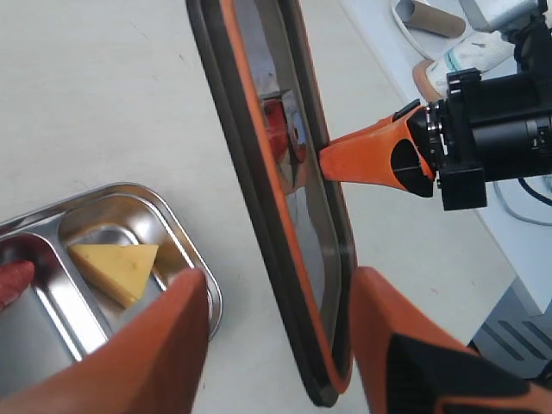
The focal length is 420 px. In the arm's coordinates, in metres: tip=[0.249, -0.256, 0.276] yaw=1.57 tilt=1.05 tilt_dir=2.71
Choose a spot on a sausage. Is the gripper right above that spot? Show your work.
Sausage: at (15, 273)
Going straight down, the gripper lands at: (47, 392)
Error right in the image ≈ -0.046 m
Error up in the image ≈ 0.074 m
Image right, in the arm's axes = (cos(yaw), sin(yaw)) = (cos(1.57), sin(1.57)) = (0.001, 1.000)
Image up, in the arm's axes = (-sin(yaw), cos(yaw)) = (-1.000, 0.001)
Move = error right × image right + error up × image up = -0.046 × (0.001, 1.000) + 0.074 × (-1.000, 0.001) = (-0.074, -0.046) m
Goal = tip + move = (0.249, -0.256) + (-0.074, -0.046) = (0.175, -0.302) m
Distance to move = √((-0.074)² + (-0.046)²) = 0.087 m
Lined up (within 0.02 m)? 0.087 ≥ 0.02, so no
